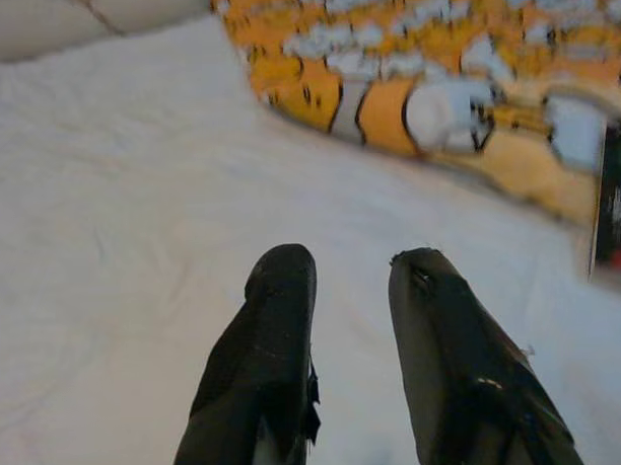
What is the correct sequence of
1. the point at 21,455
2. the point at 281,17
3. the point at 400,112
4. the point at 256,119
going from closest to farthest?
the point at 21,455, the point at 400,112, the point at 256,119, the point at 281,17

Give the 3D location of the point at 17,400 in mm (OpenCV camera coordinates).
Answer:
(-212, 122, 306)

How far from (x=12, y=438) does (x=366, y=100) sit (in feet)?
1.41

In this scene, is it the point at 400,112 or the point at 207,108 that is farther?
the point at 207,108

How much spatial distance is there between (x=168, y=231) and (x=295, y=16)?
637 millimetres

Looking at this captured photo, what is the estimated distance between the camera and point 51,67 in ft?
2.77

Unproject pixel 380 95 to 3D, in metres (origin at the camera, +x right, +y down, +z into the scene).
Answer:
(0.077, -0.152, 0.463)

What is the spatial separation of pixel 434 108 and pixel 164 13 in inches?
30.69

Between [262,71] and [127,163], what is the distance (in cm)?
27.1

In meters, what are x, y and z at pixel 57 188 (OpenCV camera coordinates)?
(-0.306, -0.053, 0.510)

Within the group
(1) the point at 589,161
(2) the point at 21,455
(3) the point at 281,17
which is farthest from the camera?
(3) the point at 281,17

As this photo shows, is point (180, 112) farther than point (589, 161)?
Yes

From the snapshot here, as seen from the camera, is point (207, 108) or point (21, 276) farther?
point (207, 108)

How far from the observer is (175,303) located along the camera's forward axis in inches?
14.07

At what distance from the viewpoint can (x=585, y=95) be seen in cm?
43.4

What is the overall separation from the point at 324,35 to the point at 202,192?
0.46 meters

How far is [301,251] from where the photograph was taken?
9.6 cm

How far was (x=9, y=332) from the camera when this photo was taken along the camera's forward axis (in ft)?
1.15

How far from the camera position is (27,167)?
555mm

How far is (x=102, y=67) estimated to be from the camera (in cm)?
81.1

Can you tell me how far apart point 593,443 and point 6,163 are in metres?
0.70

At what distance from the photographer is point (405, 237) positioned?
15.11 inches

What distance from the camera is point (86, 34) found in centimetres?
92.1
